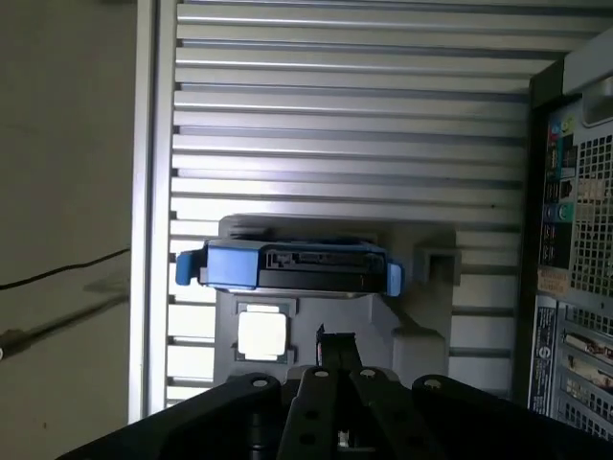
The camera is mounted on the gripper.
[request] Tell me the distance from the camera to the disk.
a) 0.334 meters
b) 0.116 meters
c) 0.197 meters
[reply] c
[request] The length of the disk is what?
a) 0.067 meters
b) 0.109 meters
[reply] b
